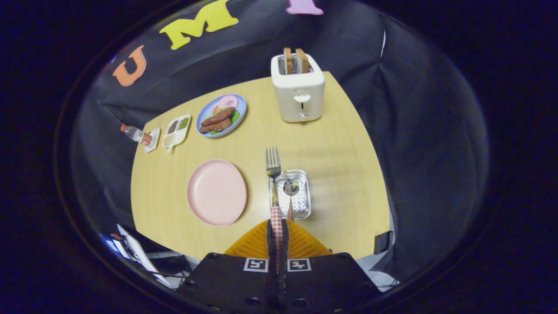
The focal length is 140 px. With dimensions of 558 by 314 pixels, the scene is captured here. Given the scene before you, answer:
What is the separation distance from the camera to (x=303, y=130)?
15.95 inches

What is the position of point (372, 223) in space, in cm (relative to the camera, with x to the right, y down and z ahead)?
(22.6, 18.5, 26.7)

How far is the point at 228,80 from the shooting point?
58.3 cm

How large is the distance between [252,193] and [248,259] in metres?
0.292

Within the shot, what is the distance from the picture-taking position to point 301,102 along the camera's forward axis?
294 mm

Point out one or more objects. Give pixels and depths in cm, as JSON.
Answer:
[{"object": "wooden table", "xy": [340, 144], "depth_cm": 37.4}, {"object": "toaster", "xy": [298, 93], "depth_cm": 28.7}]

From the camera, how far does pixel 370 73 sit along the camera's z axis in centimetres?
54.4

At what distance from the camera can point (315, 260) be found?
6.0 centimetres

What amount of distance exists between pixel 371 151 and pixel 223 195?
44.2 centimetres

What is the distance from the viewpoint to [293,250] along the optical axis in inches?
3.17

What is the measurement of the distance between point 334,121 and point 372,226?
1.214 ft

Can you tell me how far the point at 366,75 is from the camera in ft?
1.877

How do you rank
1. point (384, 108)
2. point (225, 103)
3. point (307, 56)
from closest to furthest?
point (307, 56)
point (225, 103)
point (384, 108)

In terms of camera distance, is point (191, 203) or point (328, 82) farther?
point (328, 82)

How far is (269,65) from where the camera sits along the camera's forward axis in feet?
1.794

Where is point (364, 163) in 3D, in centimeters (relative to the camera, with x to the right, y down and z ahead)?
(22.4, 1.1, 34.1)

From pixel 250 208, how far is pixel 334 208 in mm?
209

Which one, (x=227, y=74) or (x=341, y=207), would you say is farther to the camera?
(x=227, y=74)
